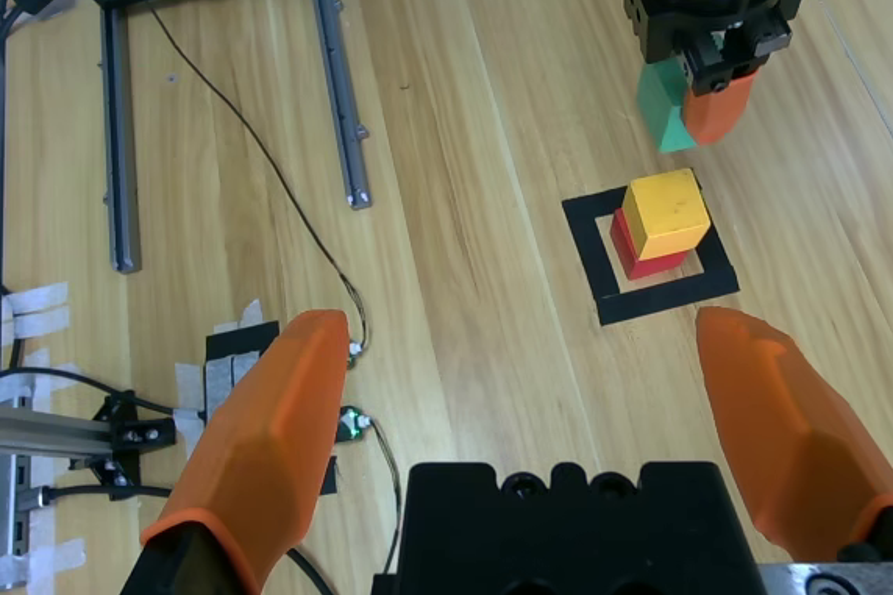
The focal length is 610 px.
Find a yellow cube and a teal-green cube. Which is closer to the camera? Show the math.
Yellow cube: at (664, 208), depth ≈ 37.2 cm
Teal-green cube: at (661, 83), depth ≈ 29.7 cm
Compare the depths: 29.7 < 37.2
Closer to the camera: teal-green cube
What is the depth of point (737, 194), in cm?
45.6
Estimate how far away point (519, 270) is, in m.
0.451
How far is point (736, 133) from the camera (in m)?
0.471
